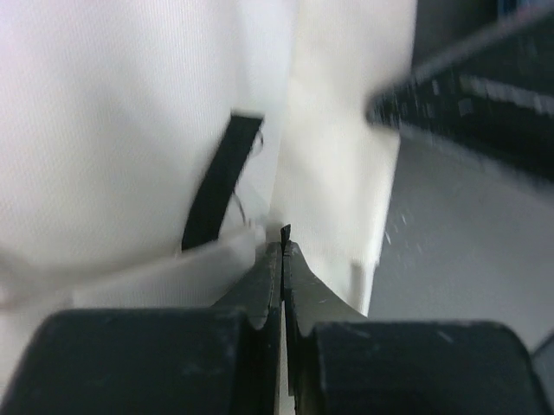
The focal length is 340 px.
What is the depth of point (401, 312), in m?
0.182
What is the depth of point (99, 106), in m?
0.122
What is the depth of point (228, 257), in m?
0.141
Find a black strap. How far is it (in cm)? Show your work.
Pixel: (209, 207)
Endpoints: (195, 246), (244, 116)
Size in the image = √((244 - 195)² + (246 - 116)²) = 139 px
Actual size ≈ 5.8 cm
Distance from the camera = focal length × actual size / size in the image = 340 × 5.8 / 139 = 14.2 cm
